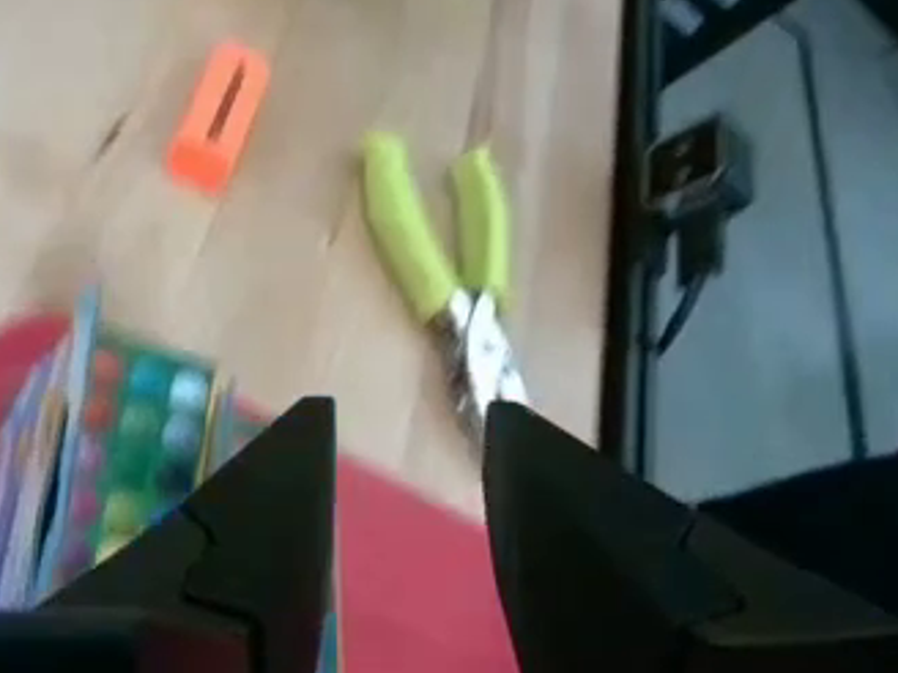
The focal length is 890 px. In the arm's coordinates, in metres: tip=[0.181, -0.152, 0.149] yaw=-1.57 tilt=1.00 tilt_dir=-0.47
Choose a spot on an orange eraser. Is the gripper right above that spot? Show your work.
Orange eraser: at (209, 140)
Where the gripper would land: (3, 604)
Offset right in the image ~ 0.040 m
Offset up in the image ~ 0.157 m
Image right, in the arm's axes = (cos(yaw), sin(yaw)) = (cos(-1.57), sin(-1.57)) = (0.001, -1.000)
Image up, in the arm's axes = (-sin(yaw), cos(yaw)) = (1.000, 0.001)
Move = offset right * image right + offset up * image up = 0.040 * (0.001, -1.000) + 0.157 * (1.000, 0.001) = (0.157, -0.040) m
Goal = tip + move = (0.181, -0.152) + (0.157, -0.040) = (0.338, -0.192) m
Distance to move = sqrt(0.157**2 + (-0.040)**2) = 0.162 m
Lined up (within 0.02 m)? 0.162 >= 0.02, so no
